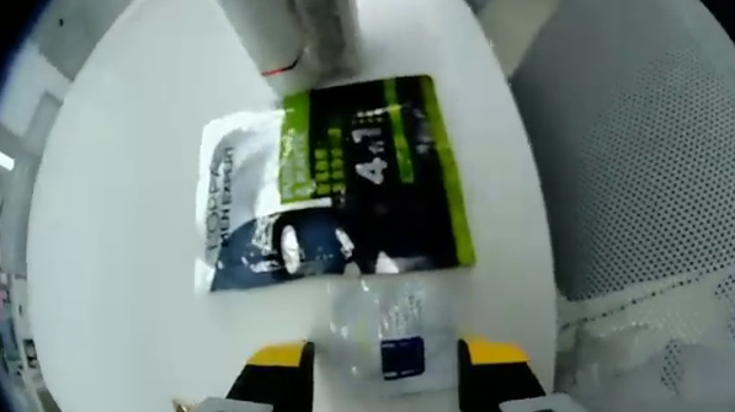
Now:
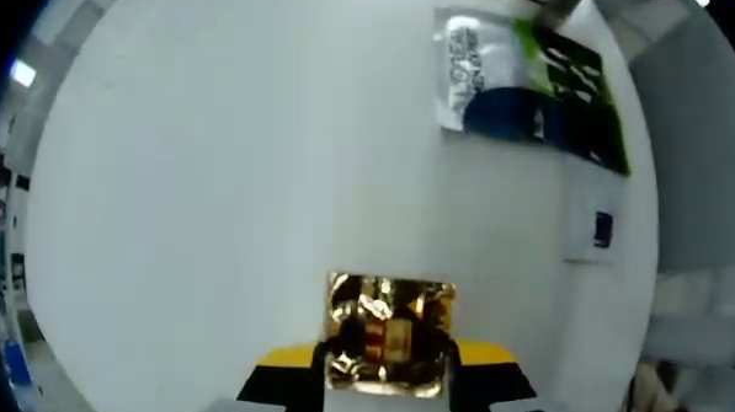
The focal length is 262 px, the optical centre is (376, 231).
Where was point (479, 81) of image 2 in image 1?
[225, 225]
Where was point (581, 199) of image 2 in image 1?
[365, 330]
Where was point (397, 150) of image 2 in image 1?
[183, 313]
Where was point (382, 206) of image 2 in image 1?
[185, 356]
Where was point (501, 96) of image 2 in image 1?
[247, 234]
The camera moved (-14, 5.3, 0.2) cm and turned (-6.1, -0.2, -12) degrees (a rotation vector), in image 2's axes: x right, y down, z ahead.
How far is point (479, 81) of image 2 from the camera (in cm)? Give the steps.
Same point in image 1: (225, 225)
Lens distortion: too large to triangulate
Depth by eye ≈ 12.7 cm
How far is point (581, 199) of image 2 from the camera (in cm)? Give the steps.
Same point in image 1: (365, 330)
Lens distortion: too large to triangulate
Depth by eye ≈ 12.4 cm
